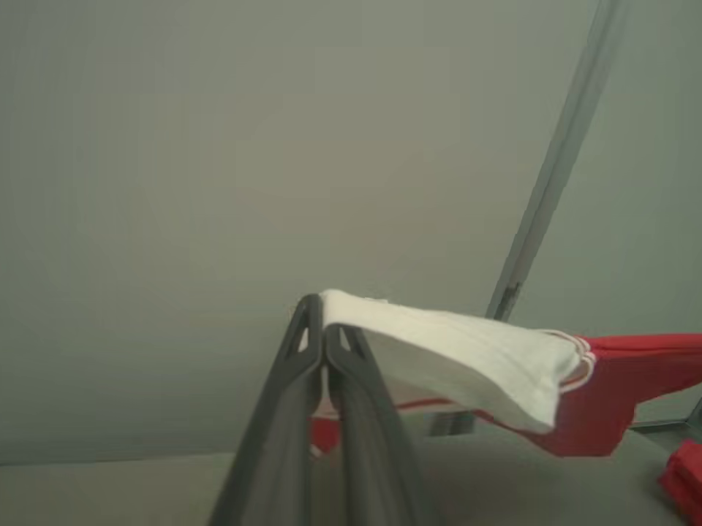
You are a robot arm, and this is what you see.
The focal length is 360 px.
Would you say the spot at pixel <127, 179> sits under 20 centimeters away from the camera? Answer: no
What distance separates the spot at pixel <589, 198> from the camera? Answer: 55.0 centimeters
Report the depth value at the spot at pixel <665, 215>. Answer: 61.4 centimeters
